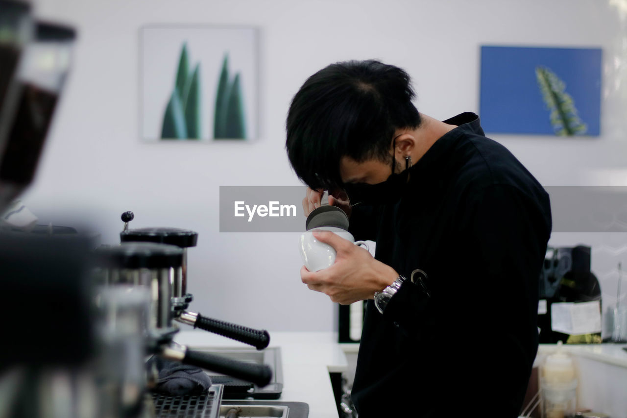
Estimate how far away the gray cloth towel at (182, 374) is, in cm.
116.3
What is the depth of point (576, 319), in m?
2.080
